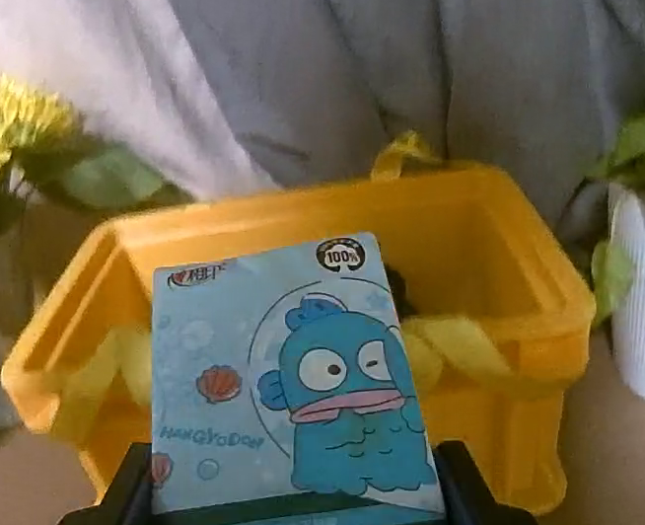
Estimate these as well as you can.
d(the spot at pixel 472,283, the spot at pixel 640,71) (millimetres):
228
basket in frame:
yes
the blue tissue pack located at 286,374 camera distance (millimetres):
113
